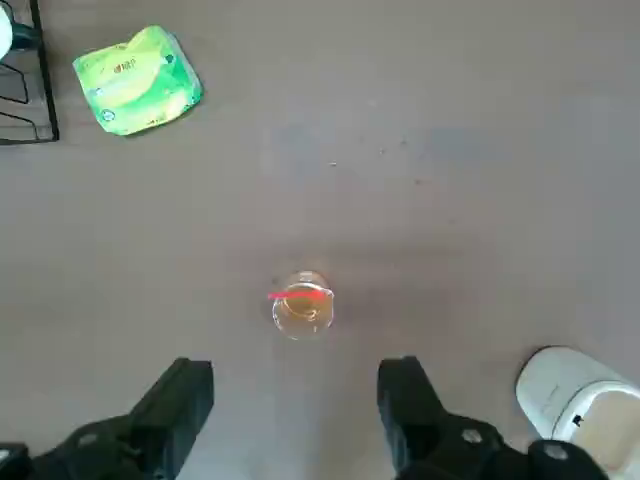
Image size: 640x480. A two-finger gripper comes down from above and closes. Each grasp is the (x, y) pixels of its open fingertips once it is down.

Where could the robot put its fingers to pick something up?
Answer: [[272, 319], [335, 322]]

